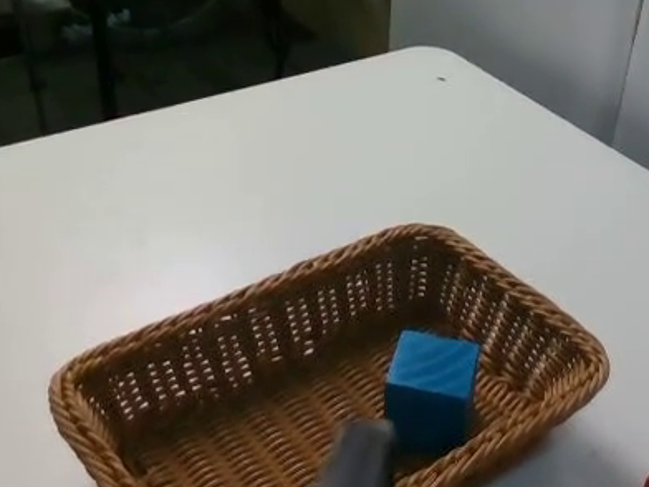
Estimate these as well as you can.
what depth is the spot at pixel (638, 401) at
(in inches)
About 26.5 in
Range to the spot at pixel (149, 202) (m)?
About 0.852 m
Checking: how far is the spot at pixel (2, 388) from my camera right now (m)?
About 0.667 m
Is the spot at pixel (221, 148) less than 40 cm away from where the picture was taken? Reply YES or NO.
NO
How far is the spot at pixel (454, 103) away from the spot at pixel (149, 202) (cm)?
About 34.7 cm
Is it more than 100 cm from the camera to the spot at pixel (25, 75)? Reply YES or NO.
YES
